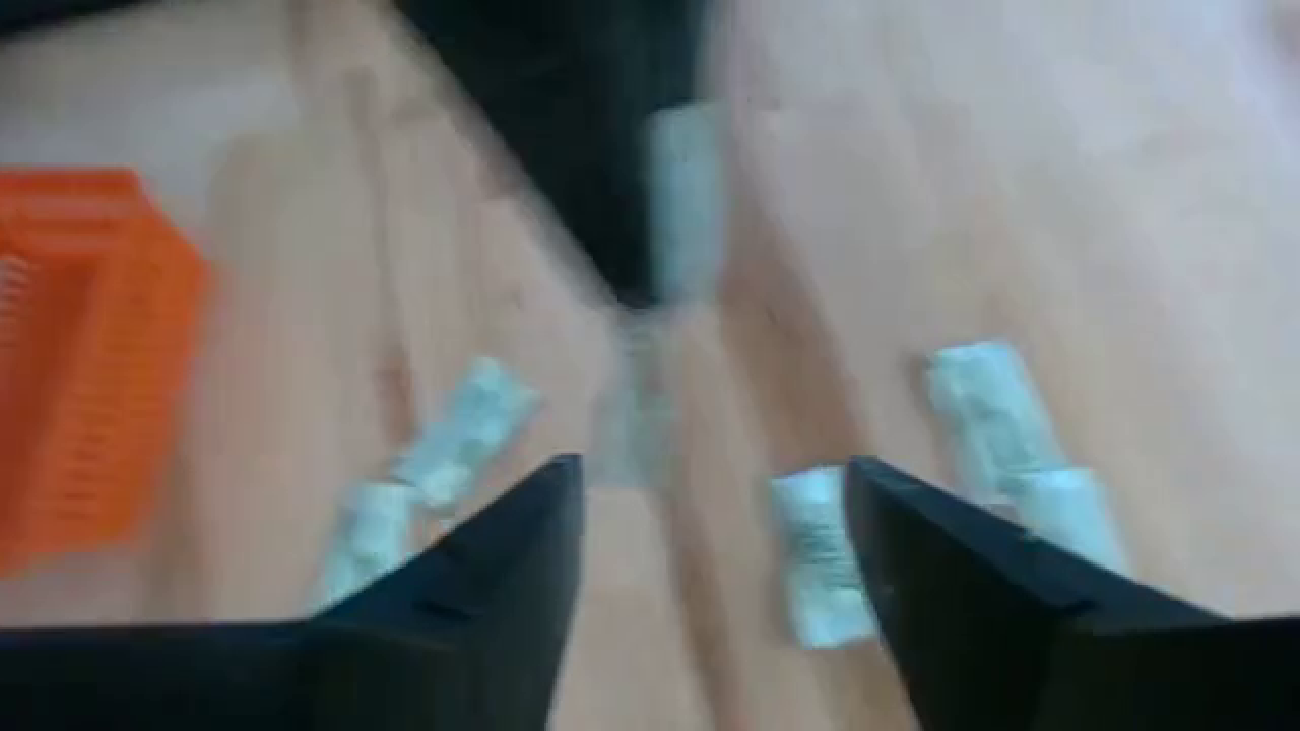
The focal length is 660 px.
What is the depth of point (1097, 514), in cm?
24.3
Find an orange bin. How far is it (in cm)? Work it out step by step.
Position in the image: (88, 403)
Opposite edges: (104, 171), (104, 543)
Apparent size = 543 − 171 = 372 px
Actual size ≈ 14.7 cm
Distance = focal length × actual size ÷ apparent size = 660 × 14.7 ÷ 372 = 26.1 cm
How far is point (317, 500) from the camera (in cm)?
26.8
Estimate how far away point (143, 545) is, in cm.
26.9
